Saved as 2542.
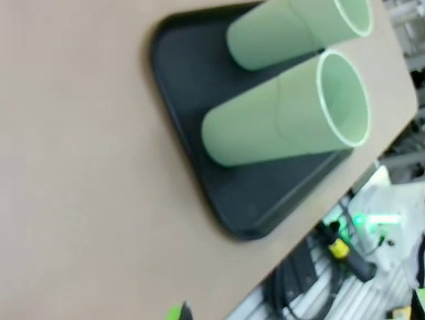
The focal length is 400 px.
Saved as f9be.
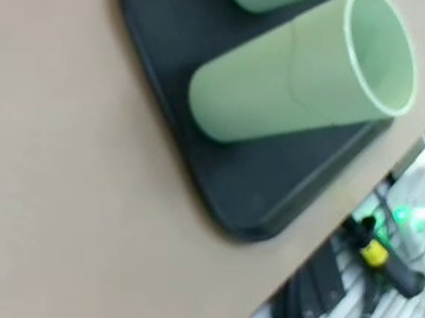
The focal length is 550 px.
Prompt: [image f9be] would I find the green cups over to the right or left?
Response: Right

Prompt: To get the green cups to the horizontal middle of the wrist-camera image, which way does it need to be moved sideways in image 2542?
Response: Left

